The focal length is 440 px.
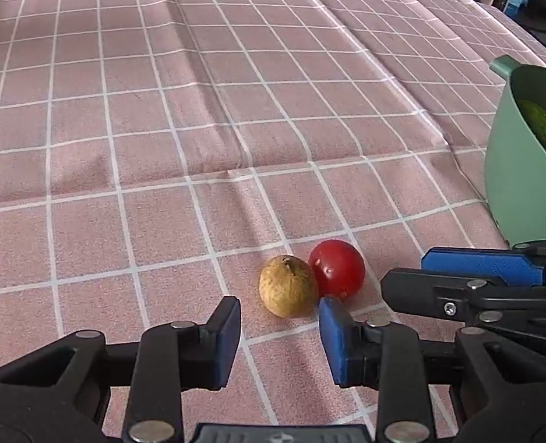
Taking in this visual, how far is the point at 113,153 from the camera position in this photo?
9.31 inches

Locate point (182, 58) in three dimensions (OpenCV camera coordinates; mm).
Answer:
(-70, -124, 312)

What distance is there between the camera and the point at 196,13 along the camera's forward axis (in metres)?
0.368

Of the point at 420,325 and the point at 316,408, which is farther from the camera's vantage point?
the point at 420,325

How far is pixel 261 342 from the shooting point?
0.621ft

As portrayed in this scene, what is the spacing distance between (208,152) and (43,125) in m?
0.109

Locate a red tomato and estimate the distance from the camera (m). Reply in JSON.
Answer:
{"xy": [338, 268], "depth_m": 0.197}

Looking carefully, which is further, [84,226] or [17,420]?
[84,226]

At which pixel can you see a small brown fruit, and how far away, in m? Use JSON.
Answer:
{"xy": [288, 286], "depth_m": 0.185}

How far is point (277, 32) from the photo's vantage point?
1.225ft

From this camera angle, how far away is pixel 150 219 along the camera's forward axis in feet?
0.710

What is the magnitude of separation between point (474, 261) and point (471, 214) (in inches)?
4.07

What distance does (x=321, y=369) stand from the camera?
0.612 ft

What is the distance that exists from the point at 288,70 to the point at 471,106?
179 millimetres

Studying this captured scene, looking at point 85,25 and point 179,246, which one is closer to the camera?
point 179,246

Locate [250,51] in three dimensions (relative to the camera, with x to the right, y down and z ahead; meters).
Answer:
(-0.019, -0.140, 0.341)

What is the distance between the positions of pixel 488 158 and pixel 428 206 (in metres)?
0.055

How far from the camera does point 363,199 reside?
0.259 m

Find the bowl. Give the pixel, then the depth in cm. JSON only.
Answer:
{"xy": [512, 163], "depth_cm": 22.3}

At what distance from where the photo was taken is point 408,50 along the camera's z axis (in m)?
0.413
